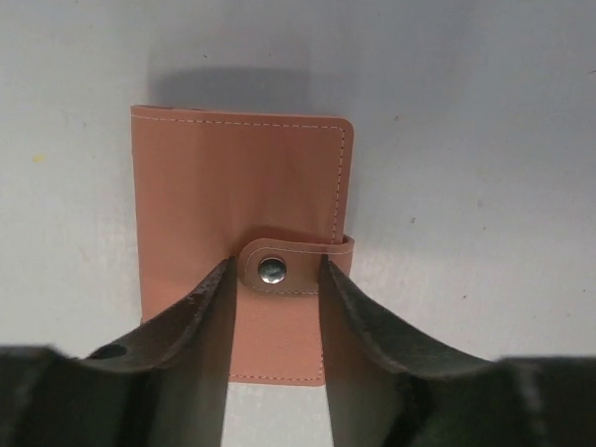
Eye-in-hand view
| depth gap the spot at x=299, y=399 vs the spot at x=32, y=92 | 5 centimetres |
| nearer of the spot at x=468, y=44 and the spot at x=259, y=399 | the spot at x=468, y=44 |
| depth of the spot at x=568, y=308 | 19 centimetres |
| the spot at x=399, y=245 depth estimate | 18 centimetres |
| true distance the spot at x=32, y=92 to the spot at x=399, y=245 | 15 centimetres |
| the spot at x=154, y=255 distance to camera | 15 centimetres |
